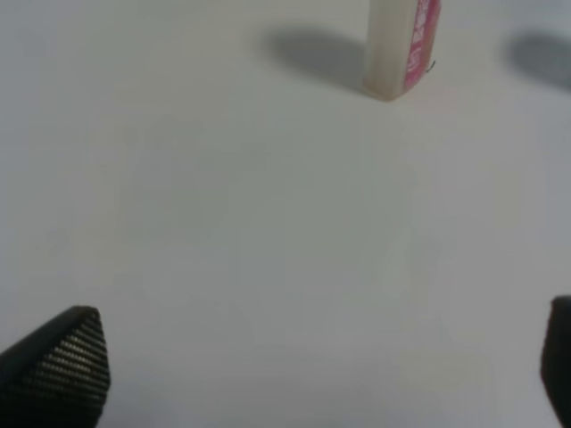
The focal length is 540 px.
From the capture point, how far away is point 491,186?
405mm

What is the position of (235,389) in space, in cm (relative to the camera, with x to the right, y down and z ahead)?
(-2.9, 10.4, 31.6)

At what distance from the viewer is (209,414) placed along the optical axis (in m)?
0.307

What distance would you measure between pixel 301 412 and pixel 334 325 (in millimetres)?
57

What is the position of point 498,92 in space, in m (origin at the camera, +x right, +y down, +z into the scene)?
(0.184, -0.102, 0.473)

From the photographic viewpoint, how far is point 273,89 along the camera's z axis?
1.614ft

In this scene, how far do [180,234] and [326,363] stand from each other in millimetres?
142

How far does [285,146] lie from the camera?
444 millimetres

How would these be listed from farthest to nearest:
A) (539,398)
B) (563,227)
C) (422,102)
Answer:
(422,102) > (563,227) > (539,398)

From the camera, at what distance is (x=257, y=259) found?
1.225 feet

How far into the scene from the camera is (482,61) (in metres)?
0.501

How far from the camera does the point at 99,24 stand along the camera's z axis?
579 mm

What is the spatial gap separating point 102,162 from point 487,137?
31.2 centimetres

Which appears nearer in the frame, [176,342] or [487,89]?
[176,342]

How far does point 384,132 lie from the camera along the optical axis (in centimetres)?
44.9

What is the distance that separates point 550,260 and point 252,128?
0.248 metres

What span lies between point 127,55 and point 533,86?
14.95 inches

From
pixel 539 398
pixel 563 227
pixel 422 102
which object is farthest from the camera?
pixel 422 102

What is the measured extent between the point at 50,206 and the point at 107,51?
0.665 feet

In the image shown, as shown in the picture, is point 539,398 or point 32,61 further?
point 32,61

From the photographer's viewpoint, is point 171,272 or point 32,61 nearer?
point 171,272

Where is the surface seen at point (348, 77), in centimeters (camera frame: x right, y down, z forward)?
(5.8, -12.2, 49.8)

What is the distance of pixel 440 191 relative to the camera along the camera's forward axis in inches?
15.93
